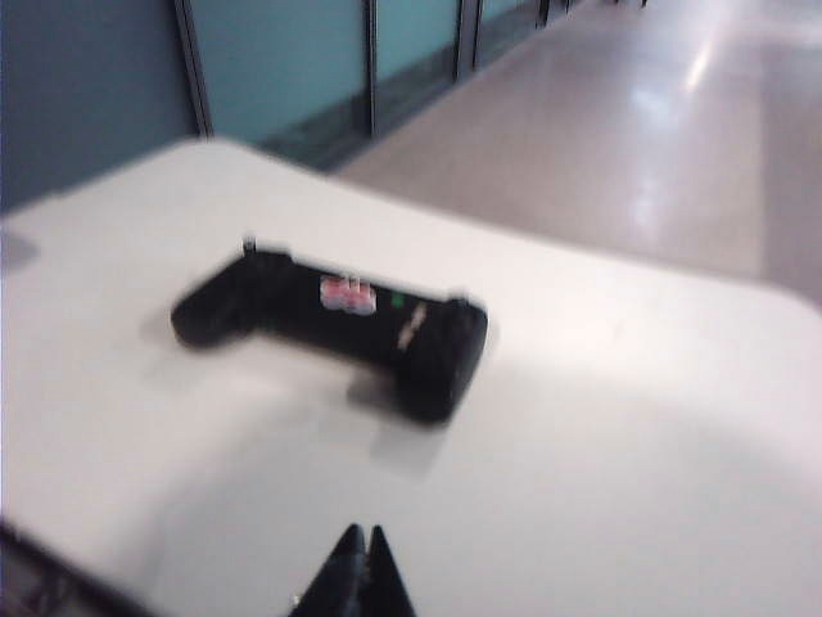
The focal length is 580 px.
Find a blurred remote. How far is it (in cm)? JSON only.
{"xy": [341, 327], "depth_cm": 42.3}
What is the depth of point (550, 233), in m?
2.060
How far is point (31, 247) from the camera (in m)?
0.537
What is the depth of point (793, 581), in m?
0.312
